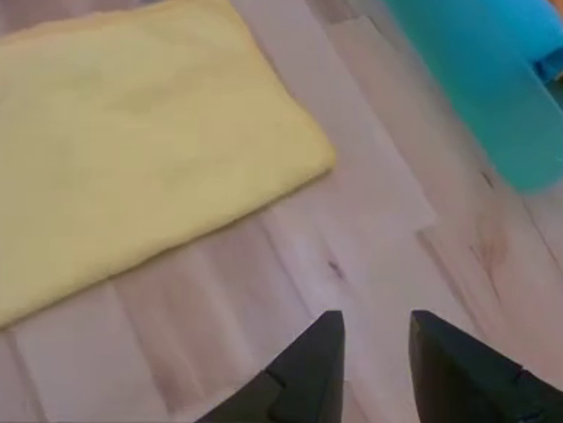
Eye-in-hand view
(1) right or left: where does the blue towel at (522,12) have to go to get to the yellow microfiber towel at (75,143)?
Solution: left
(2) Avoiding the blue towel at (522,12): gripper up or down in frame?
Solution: down
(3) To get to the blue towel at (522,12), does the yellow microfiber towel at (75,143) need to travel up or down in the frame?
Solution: up
